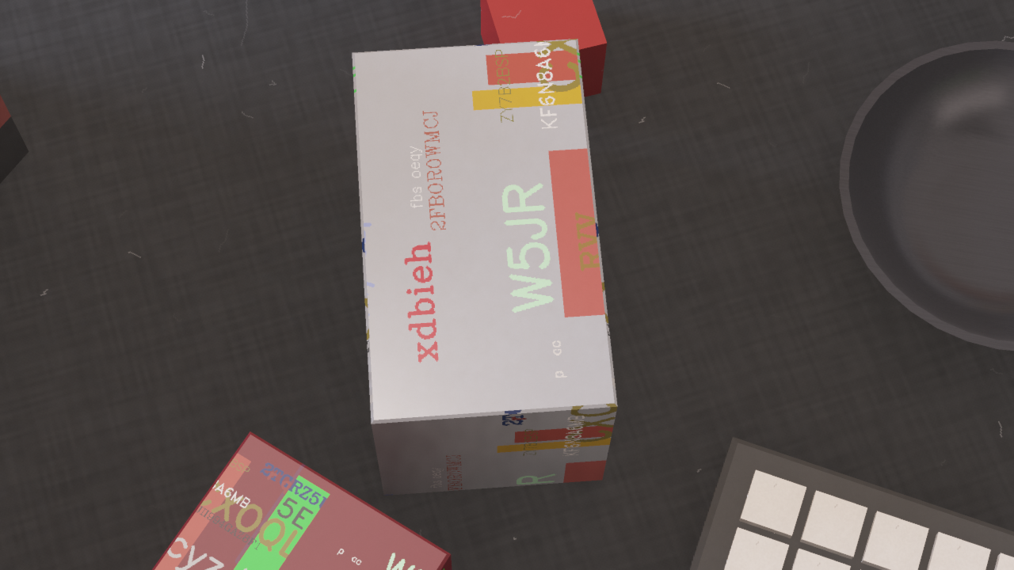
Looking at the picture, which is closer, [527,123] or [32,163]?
[527,123]

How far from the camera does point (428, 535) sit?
557 mm

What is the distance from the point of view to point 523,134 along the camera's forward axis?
532mm

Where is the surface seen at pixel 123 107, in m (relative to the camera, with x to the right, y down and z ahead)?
(-0.130, -0.060, 0.614)

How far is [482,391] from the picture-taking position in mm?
500

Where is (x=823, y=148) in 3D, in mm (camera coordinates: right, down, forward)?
(107, -46, 611)

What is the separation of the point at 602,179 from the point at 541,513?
11.7 cm

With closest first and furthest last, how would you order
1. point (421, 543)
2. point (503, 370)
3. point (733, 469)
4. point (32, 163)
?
point (421, 543) < point (503, 370) < point (733, 469) < point (32, 163)

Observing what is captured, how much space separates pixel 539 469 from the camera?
548 mm

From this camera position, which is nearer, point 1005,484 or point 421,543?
point 421,543

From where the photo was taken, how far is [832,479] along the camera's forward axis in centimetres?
55.1

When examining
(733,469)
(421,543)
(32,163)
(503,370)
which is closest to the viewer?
(421,543)

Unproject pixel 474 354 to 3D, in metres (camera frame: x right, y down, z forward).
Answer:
(-0.009, 0.019, 0.505)

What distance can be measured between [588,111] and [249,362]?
0.143 m

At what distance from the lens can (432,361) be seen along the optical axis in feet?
1.652

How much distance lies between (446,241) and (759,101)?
0.498ft

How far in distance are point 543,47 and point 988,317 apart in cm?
16.8

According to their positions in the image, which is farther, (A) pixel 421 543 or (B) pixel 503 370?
(B) pixel 503 370

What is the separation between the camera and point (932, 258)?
591mm

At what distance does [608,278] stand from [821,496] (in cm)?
10.1

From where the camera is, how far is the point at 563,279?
0.514 metres

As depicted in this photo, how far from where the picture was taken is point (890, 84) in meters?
0.589
